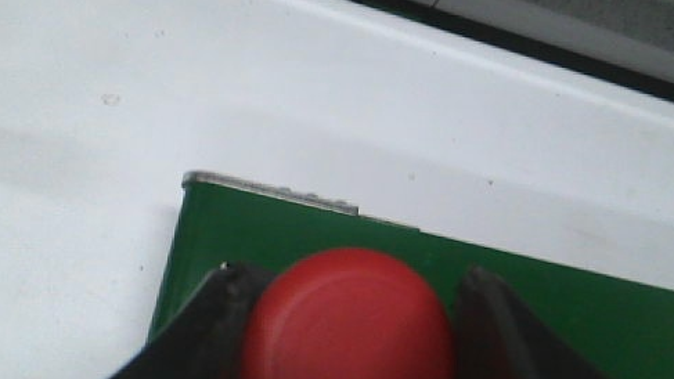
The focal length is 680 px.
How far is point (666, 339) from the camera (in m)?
0.344
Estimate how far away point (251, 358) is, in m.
0.108
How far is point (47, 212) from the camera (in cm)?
33.9
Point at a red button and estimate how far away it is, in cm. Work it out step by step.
Position in the image: (346, 363)
Edge pixels: (241, 372), (453, 372)
Size in pixels = 453 - 241 = 212 px
Real size ~ 3.5 cm
Distance from the camera = focal length * real size / size in pixels = 680 * 3.5 / 212 = 11.2 cm
